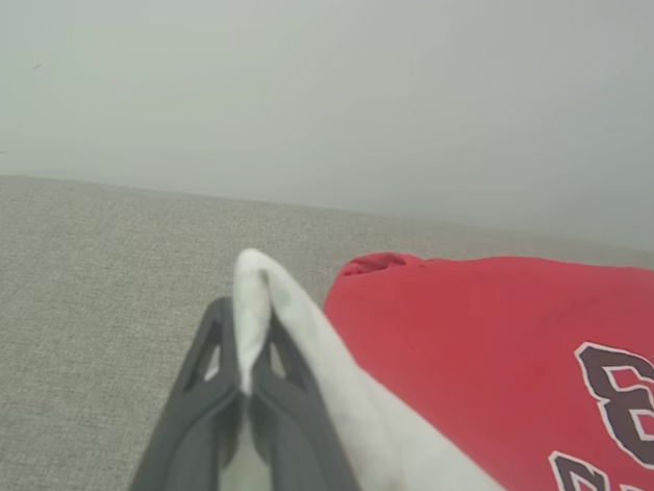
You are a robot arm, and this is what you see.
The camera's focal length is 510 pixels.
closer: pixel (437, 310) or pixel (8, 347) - pixel (8, 347)
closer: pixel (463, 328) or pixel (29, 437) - pixel (29, 437)
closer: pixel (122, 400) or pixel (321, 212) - pixel (122, 400)
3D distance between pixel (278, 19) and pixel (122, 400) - 44.9cm
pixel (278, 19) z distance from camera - 54.2cm
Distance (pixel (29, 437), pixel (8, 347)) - 5.9cm
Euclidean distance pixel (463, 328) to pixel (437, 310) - 1.7cm
